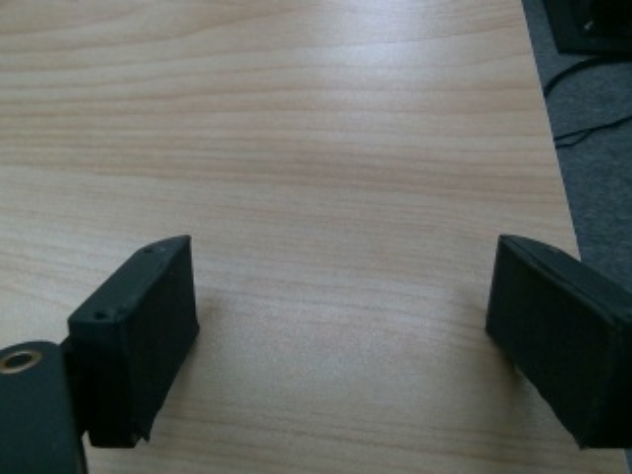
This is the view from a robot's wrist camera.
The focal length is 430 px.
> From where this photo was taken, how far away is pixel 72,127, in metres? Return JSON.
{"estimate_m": 0.136}
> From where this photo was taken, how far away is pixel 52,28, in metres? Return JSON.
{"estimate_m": 0.160}
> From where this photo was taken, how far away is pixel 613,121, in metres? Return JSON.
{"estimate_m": 1.140}
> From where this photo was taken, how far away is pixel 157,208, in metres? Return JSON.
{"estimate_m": 0.122}
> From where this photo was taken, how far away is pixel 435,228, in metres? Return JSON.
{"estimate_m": 0.120}
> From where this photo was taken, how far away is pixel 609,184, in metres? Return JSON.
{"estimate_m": 1.038}
